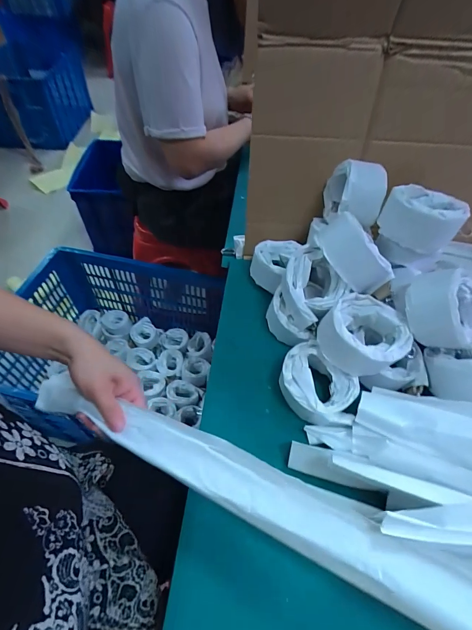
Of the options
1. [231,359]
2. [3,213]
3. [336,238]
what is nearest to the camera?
[336,238]

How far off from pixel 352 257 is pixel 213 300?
773mm

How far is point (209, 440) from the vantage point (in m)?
0.337

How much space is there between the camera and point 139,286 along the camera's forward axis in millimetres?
1149

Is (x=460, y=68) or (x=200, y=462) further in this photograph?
(x=460, y=68)

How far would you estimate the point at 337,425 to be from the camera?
399 millimetres

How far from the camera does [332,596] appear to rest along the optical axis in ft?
1.051

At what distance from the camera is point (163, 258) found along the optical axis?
3.749ft

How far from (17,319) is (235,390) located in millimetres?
293

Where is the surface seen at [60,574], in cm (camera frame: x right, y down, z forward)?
(-12.1, 17.8, 22.7)

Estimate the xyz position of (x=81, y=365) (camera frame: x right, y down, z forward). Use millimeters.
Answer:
(-180, 59, 385)

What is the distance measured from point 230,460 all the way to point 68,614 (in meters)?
0.158

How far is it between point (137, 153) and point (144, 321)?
2.037ft

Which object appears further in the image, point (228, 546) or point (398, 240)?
point (398, 240)

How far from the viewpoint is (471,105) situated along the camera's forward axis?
0.463 metres

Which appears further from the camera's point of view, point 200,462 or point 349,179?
point 349,179

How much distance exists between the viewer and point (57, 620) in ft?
0.685

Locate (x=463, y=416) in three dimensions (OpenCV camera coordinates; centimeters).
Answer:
(23.3, 10.4, 33.9)

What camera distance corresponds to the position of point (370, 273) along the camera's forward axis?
0.429 meters

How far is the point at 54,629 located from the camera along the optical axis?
204mm

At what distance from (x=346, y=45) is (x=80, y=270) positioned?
104.9 cm

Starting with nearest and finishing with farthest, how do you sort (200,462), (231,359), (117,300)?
(200,462), (231,359), (117,300)

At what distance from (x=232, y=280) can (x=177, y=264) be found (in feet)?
1.910
